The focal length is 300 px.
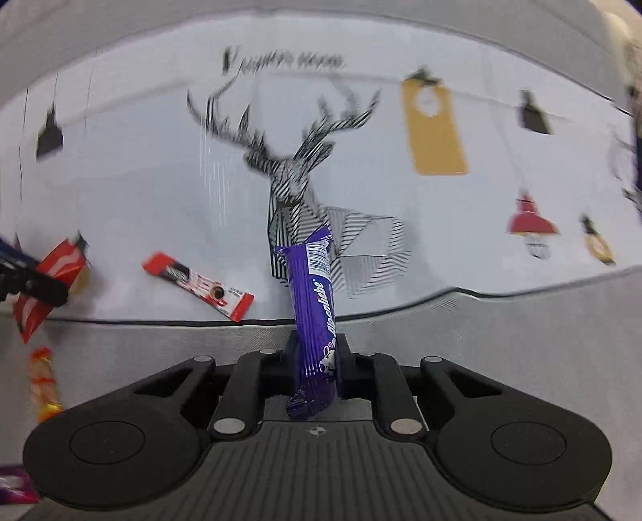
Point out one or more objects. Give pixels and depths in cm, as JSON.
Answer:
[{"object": "purple bar", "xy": [315, 317], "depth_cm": 13.5}]

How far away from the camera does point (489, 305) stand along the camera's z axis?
0.21m

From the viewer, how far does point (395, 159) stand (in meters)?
0.26

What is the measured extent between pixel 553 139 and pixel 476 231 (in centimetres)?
22.6

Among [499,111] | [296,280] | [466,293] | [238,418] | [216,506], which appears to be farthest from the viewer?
[499,111]

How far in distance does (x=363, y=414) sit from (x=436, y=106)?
299 mm

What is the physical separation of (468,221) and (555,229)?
0.13 metres

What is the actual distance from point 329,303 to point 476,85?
12.84 inches

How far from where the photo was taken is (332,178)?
9.66 inches

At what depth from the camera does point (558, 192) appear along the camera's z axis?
0.906 ft

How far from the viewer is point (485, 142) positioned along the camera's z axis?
0.27m

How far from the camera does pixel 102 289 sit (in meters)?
0.21

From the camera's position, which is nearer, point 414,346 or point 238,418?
point 238,418

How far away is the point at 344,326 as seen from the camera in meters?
0.20

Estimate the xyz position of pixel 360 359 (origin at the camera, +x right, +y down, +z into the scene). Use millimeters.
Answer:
(14, 31, 100)

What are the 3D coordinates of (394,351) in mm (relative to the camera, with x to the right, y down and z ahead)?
(49, 54, 187)

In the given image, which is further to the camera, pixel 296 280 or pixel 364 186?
pixel 364 186

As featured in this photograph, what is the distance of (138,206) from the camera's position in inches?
9.39
